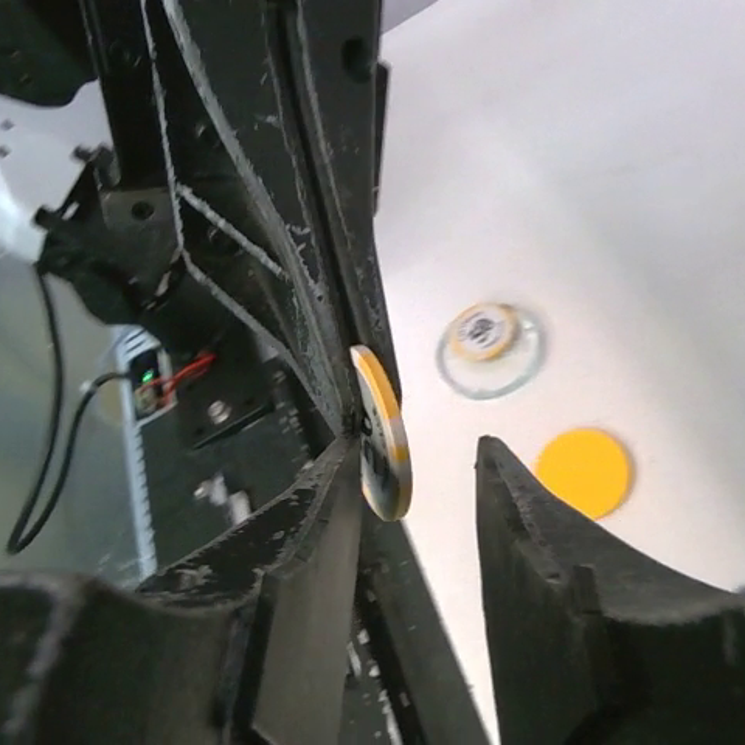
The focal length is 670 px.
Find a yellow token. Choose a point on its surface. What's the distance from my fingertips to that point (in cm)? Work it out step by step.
Where the fingertips would meet: at (419, 448), depth ≈ 14.9 cm
Yellow token: at (582, 466), depth ≈ 35.4 cm
Ahead = object depth − fingertip depth = 35.4 − 14.9 = 20.5 cm
Right of the fingertips ≈ 8.4 cm
Down from the fingertips ≈ 3.3 cm
Straight-line distance = √(ahead² + right² + down²) = √(20.5² + 8.4² + 3.3²) = 22.4 cm
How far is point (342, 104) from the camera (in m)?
0.145
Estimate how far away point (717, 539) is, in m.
0.317
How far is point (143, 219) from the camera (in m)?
0.185
